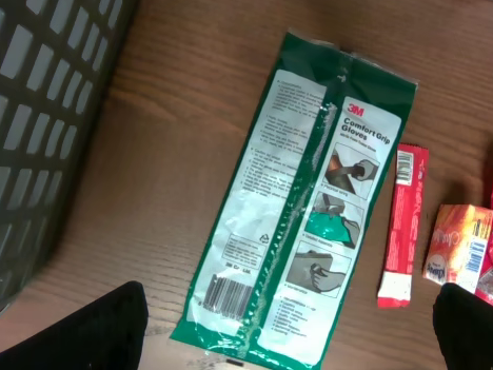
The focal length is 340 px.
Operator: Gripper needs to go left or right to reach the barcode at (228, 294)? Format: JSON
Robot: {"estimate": "left"}
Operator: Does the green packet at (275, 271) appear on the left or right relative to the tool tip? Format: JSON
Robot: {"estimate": "left"}
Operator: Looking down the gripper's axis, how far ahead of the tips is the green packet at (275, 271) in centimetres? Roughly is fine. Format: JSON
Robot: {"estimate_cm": 17}
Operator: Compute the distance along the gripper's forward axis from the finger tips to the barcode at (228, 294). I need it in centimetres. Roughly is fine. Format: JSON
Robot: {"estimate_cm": 15}
